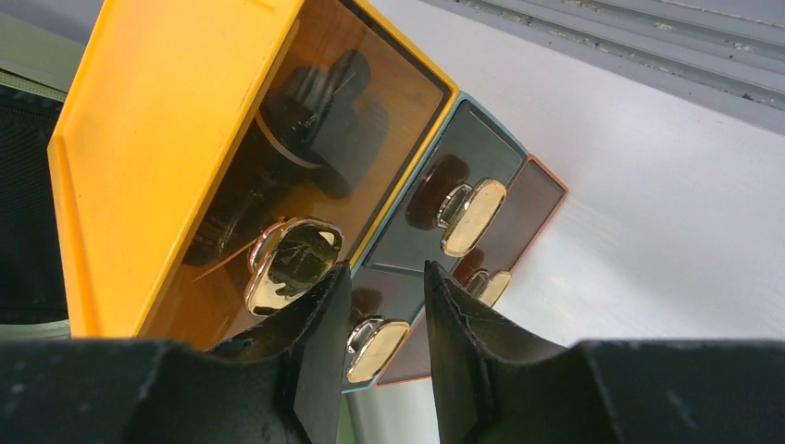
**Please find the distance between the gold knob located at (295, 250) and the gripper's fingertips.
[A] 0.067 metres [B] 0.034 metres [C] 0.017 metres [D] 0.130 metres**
[B]

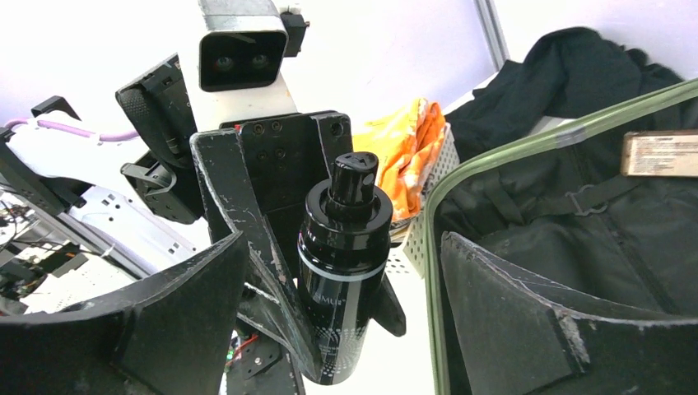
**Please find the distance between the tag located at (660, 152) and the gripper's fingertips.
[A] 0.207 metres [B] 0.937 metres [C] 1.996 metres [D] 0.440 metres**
[D]

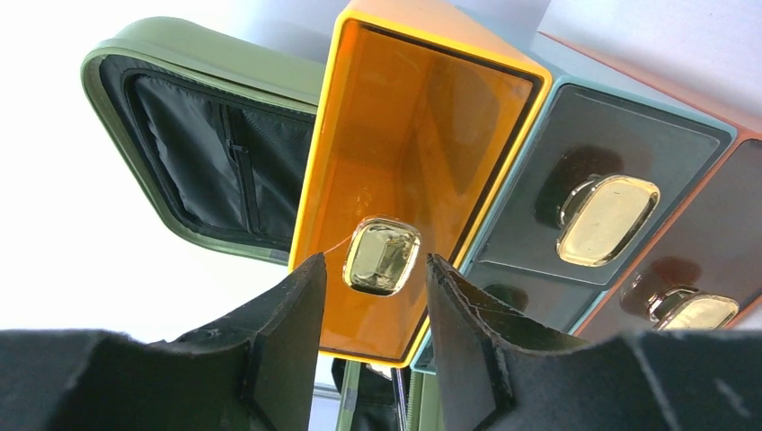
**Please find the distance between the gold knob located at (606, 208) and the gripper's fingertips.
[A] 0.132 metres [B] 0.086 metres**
[B]

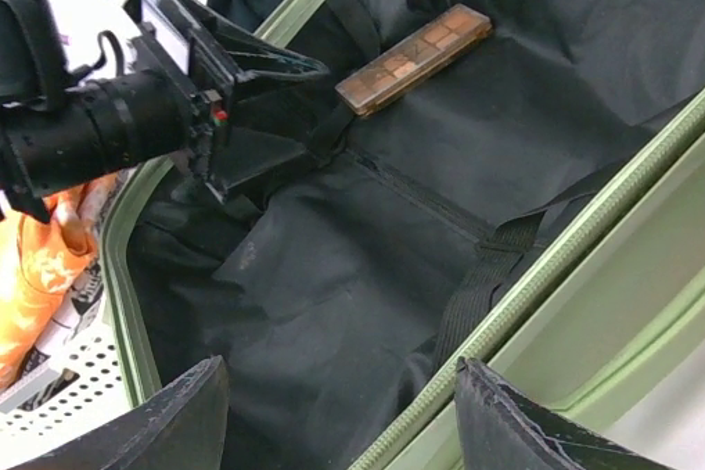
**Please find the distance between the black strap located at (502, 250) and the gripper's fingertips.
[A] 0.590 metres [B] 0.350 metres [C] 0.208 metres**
[C]

